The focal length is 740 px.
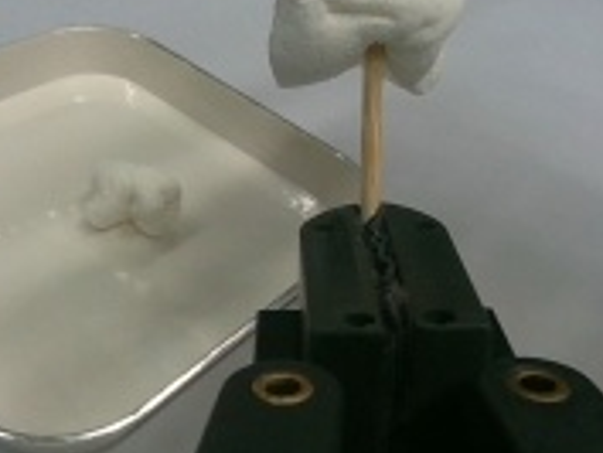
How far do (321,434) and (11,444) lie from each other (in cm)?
12.2

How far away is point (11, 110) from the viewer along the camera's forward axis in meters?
0.269

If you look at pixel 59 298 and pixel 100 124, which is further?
pixel 100 124

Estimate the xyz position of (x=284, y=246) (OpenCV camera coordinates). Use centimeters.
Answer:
(-0.6, 0.7, 24.5)

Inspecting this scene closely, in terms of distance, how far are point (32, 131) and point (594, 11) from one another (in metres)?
0.353

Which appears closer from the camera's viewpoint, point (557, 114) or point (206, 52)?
point (206, 52)

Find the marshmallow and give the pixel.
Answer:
(366, 5)

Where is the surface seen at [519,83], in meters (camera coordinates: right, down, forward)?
(0.108, -0.071, 0.367)

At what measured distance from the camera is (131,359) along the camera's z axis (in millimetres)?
200

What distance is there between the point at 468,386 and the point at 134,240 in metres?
0.172

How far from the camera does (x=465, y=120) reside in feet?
1.086

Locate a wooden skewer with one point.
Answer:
[373, 134]

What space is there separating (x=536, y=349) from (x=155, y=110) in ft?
0.540

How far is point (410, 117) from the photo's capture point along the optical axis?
323 mm

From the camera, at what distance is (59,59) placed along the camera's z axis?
28.4 cm

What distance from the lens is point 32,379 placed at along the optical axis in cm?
18.9

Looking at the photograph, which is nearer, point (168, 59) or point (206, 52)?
point (168, 59)

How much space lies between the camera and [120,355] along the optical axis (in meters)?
0.201

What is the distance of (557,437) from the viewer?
0.216 ft
